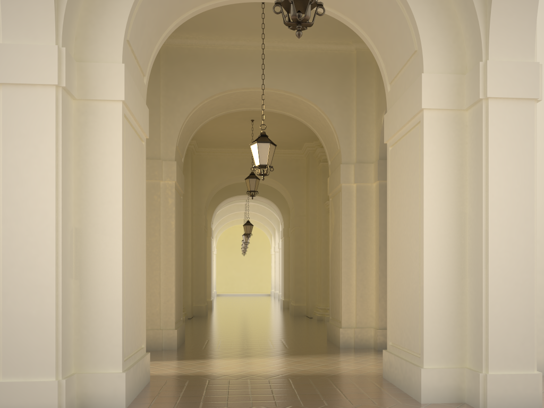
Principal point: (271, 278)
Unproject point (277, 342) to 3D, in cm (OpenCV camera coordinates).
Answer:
(12, 151, 1089)

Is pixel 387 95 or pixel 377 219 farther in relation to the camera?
pixel 377 219

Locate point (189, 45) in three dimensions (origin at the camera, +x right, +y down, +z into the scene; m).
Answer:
(-1.76, -4.95, 9.89)

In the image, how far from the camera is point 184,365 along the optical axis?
26.6 feet

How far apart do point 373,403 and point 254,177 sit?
10454 millimetres

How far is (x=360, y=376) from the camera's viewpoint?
7176 millimetres

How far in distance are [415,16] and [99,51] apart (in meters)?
3.80

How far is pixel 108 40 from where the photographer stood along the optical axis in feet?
17.7

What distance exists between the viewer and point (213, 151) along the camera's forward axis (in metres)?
18.3

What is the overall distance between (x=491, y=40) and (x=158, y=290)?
7.27 metres

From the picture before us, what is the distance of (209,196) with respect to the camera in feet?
62.1

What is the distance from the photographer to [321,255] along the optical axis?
17.2 meters

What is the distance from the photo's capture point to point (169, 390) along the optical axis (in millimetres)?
6291

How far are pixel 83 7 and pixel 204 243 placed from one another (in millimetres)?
13421

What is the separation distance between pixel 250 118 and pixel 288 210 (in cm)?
863

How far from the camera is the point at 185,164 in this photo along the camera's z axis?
17343mm

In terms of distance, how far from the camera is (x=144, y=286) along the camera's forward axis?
6.72 metres

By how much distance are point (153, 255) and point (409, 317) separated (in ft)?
18.7

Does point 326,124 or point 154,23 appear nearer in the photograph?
point 154,23

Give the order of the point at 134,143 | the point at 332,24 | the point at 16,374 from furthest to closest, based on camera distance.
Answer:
the point at 332,24, the point at 134,143, the point at 16,374

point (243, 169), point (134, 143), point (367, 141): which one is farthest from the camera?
point (243, 169)

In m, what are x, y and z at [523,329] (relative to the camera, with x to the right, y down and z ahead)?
(2.88, 0.58, 5.35)

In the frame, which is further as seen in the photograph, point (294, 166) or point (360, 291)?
point (294, 166)
